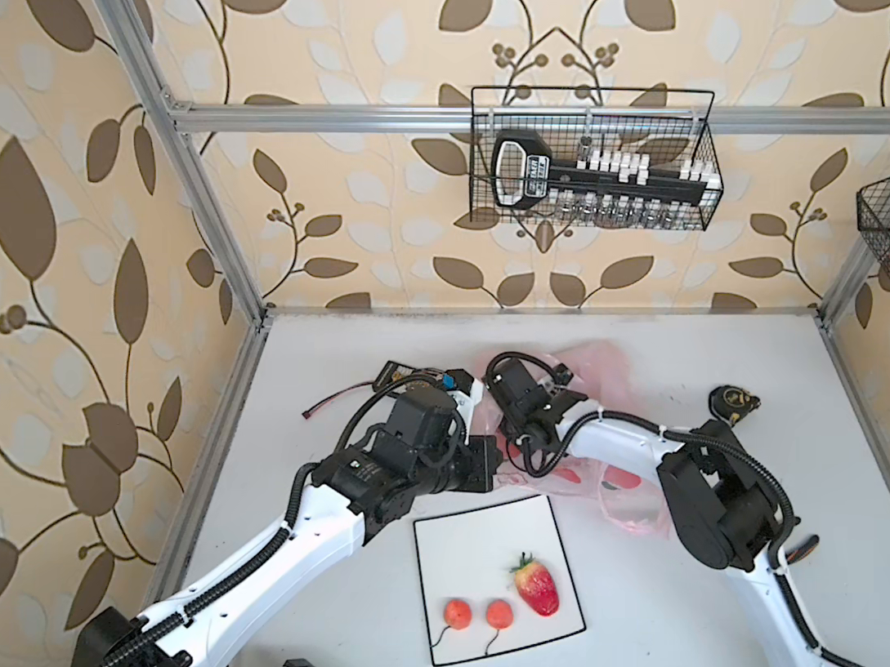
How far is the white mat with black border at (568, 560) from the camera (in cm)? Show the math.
Opposite edges: (548, 491), (587, 628)
Real span ≈ 20.4 cm
Apparent span = √((587 − 548)² + (628 − 491)²) = 142 px
Focal length ≈ 600 px
Distance from the camera = focal length × real span / apparent span = 600 × 20.4 / 142 = 86.2 cm
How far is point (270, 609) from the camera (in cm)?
48.0
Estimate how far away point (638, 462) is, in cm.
64.8
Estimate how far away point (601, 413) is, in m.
0.71
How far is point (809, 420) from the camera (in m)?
1.06
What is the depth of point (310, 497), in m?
0.54
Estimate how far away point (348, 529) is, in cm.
52.8
